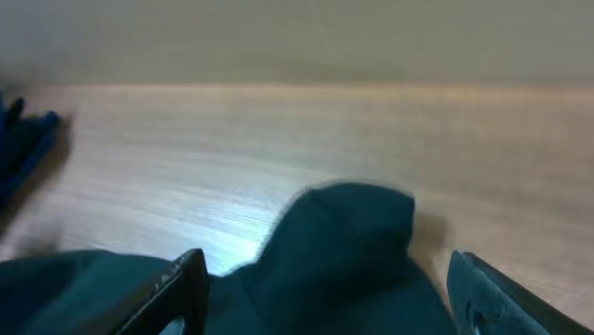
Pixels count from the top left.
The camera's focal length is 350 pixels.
Prompt: Approach-axis distance from fingertips to the garment @ 333,281, please. In centimeters, please. Round it. Use a full sentence.
Response: Along the tool axis, the garment @ 333,281 sits beyond the tool tip by 7 cm.

Prompt: Check the wrist cam and decide if the hand goes up or down to aim at the garment @ 333,281. Use a full sentence.
Response: To aim directly at the garment @ 333,281, the end effector must shift, in its own camera frame, down.

